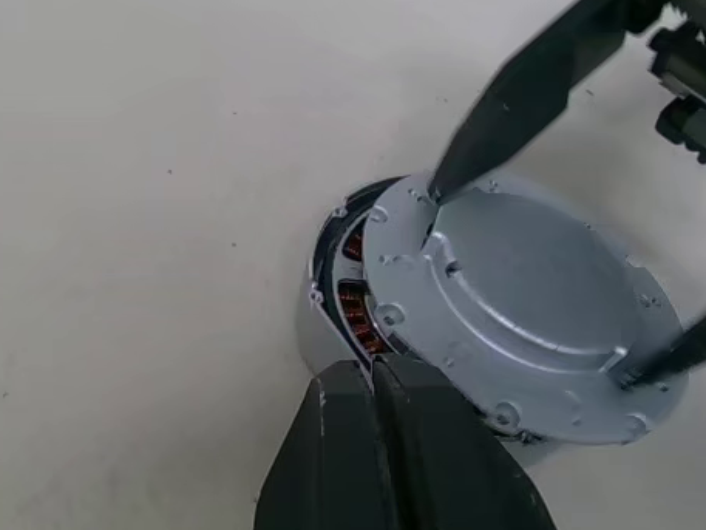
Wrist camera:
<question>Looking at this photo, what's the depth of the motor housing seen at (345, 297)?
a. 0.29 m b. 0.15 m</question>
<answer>b. 0.15 m</answer>
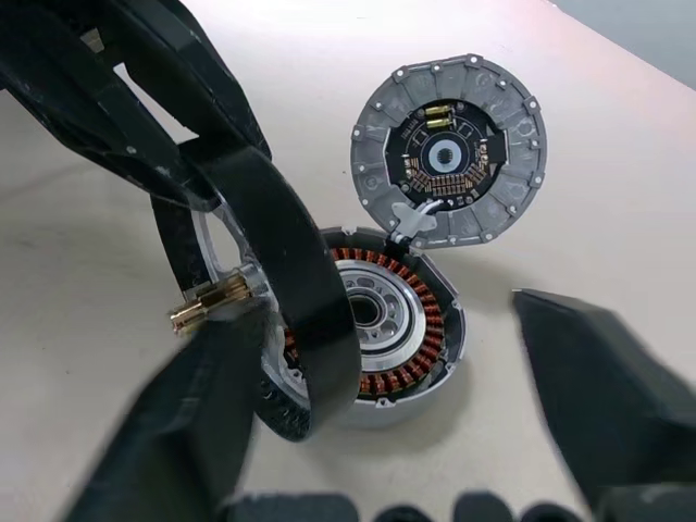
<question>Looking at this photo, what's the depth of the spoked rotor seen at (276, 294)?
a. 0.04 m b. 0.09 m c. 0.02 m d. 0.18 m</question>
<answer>b. 0.09 m</answer>
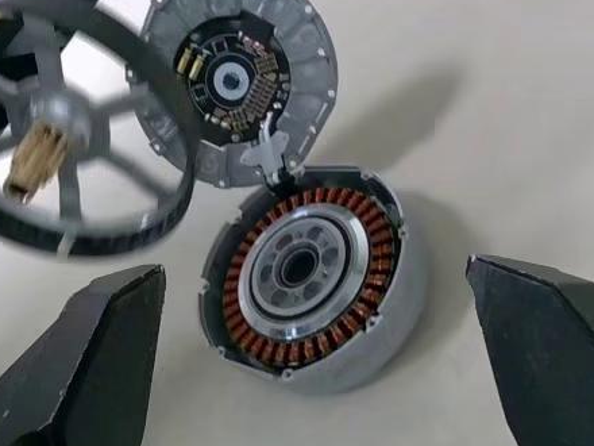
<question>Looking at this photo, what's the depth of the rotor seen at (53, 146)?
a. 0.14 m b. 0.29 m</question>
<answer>a. 0.14 m</answer>
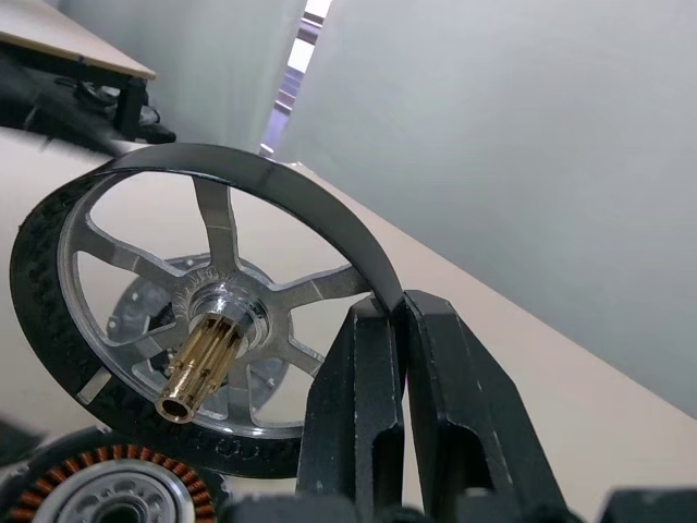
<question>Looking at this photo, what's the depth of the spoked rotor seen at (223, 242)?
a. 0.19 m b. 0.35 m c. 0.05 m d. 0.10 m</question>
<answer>d. 0.10 m</answer>
